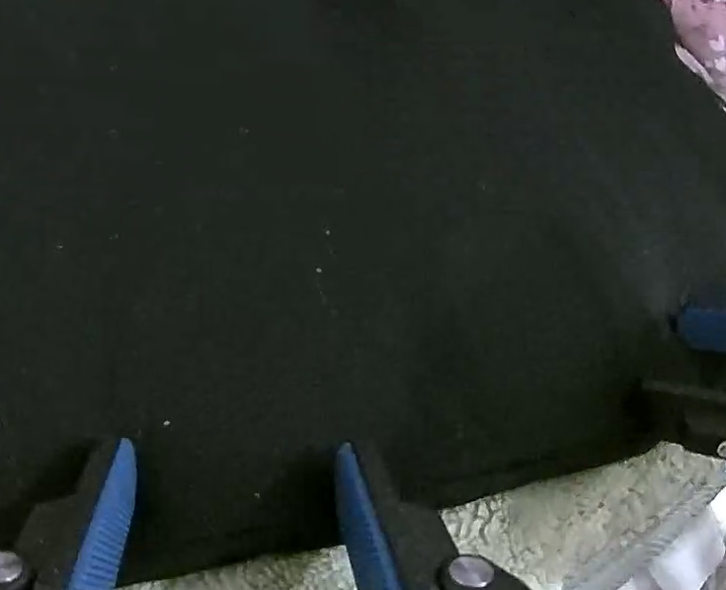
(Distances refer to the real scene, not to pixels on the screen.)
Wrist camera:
the point at column 207, row 111 distance from the point at column 373, row 307: 3 in
3D distance between the point at column 283, row 85 and the point at column 672, row 425: 6 in
the point at column 373, row 307 camera depth: 6 in
